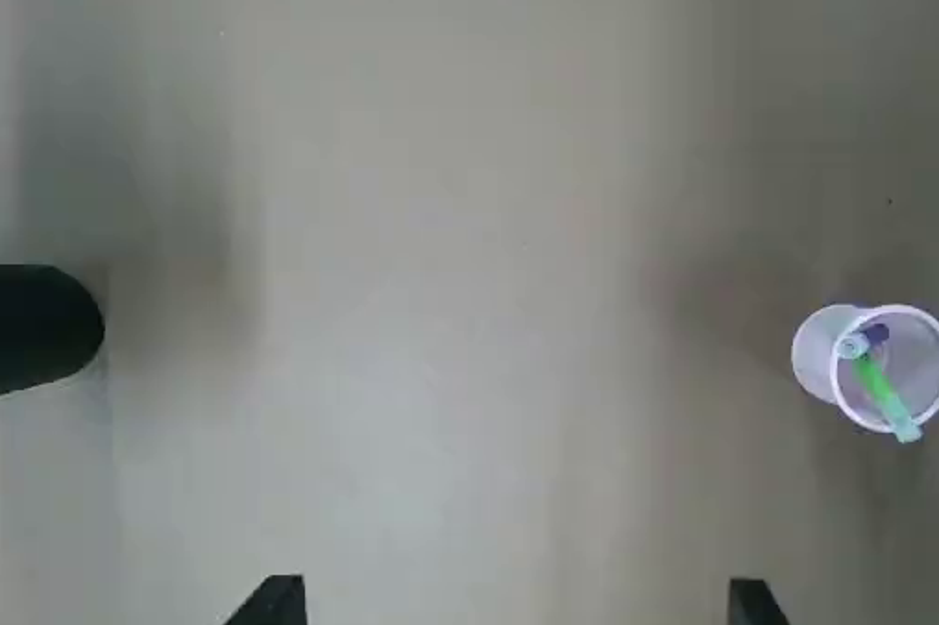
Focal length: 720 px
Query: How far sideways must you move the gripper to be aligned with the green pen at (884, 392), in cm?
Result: 23.4 cm to the right.
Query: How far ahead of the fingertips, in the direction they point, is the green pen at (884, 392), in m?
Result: About 0.358 m.
